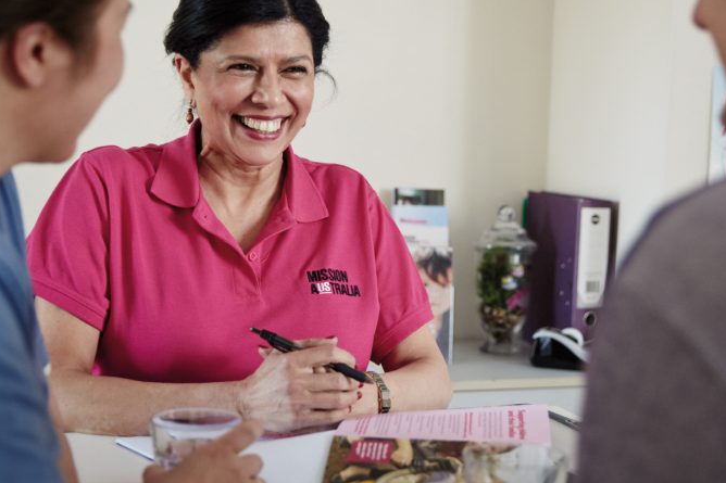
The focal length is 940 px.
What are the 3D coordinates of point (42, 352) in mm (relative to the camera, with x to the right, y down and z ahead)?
(-349, 121, 1043)

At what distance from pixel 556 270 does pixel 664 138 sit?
0.51 m

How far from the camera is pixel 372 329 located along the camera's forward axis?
5.99ft

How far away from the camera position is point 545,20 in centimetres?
292

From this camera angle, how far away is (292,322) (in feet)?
5.72

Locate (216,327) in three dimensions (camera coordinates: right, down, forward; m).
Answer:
(-0.26, 0.15, 1.71)

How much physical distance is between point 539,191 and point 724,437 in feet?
8.10

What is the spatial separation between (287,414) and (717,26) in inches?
35.7

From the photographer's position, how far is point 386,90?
2.80m

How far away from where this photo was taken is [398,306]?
73.4 inches

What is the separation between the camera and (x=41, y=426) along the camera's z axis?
78cm

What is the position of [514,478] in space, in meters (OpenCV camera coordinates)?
(0.15, 0.23, 0.92)

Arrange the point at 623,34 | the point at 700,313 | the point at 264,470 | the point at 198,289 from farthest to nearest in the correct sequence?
the point at 623,34
the point at 198,289
the point at 264,470
the point at 700,313

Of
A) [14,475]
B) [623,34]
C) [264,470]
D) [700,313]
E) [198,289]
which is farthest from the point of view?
[623,34]

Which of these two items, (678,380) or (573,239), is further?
(573,239)

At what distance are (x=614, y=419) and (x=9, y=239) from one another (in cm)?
90

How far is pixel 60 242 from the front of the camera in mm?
1678

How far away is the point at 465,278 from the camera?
2907 mm

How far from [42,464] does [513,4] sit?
2.43 m

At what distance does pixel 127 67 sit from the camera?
2.54 meters

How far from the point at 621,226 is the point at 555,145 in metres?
0.43

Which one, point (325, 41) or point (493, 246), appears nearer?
point (325, 41)

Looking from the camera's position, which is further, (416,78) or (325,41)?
(416,78)
